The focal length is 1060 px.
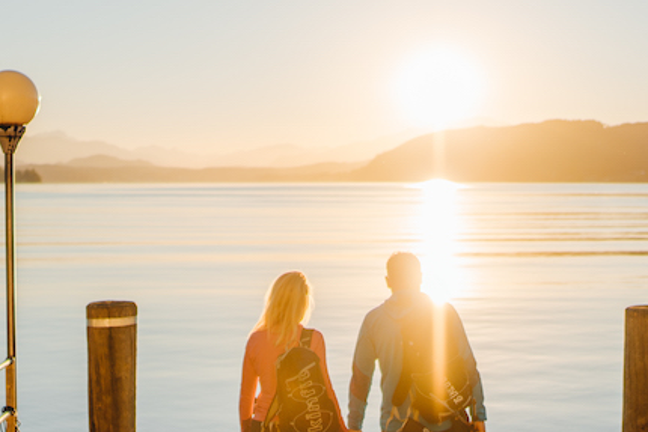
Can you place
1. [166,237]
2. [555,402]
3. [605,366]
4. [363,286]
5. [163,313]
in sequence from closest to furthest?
[555,402], [605,366], [163,313], [363,286], [166,237]

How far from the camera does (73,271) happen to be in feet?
131

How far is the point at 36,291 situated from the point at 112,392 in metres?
26.7

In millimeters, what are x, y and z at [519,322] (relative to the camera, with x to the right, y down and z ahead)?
(4793, 2634, 25752)

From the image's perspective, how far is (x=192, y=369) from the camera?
67.4 feet

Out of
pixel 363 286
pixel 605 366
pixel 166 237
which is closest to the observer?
pixel 605 366

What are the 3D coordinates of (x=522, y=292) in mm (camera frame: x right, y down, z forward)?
(6086, 2370, 32235)

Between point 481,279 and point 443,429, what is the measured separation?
31.6 meters

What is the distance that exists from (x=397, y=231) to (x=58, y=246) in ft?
88.9

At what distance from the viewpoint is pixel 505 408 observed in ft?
54.6

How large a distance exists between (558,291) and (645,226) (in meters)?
43.0

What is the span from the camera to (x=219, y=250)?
51203 millimetres

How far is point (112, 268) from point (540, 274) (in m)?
16.2

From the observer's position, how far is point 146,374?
20150 mm

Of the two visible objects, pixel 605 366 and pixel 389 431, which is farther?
pixel 605 366

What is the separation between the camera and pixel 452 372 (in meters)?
5.44

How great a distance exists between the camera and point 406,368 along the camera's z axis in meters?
5.46

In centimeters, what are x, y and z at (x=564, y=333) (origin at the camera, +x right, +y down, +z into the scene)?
(551, 270, 2402)

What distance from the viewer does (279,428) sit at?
18.0 ft

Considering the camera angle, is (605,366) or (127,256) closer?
(605,366)

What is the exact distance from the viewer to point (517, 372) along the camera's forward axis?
19.6 metres

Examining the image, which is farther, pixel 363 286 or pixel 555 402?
pixel 363 286

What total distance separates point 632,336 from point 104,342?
3.77 metres
